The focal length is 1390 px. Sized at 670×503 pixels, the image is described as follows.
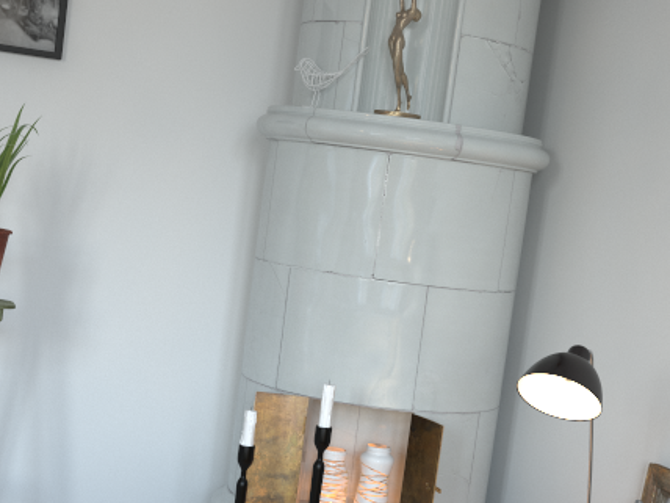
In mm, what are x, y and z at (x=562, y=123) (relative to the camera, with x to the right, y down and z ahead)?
(616, -346, 3789)

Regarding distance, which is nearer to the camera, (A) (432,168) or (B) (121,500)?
(A) (432,168)

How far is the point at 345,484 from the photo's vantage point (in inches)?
139

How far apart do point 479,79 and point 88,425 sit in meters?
1.49

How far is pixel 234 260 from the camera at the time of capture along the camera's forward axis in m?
4.06

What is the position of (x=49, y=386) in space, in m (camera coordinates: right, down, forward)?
(-0.81, 0.38, 3.92)

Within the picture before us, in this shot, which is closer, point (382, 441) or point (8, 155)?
point (8, 155)

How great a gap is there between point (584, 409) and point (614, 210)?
1078 mm

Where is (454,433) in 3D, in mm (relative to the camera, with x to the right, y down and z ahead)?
(303, 460, 3500)

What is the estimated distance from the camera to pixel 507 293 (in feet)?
11.8

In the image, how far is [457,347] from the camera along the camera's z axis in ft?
11.4

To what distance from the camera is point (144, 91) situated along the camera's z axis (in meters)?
3.93

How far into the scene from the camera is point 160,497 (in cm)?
405

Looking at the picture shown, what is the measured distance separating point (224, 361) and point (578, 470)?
1.13m

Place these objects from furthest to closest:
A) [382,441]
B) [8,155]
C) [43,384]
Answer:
[43,384] > [382,441] > [8,155]

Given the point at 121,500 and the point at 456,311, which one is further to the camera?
the point at 121,500

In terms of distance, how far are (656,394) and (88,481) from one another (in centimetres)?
168

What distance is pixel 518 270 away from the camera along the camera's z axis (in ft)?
12.9

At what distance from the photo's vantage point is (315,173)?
3.47 metres

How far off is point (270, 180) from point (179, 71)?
0.54 metres

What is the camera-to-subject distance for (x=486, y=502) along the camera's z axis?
3.96 meters

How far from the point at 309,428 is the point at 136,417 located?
2.01 feet

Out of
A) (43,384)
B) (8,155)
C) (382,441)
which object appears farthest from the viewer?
(43,384)
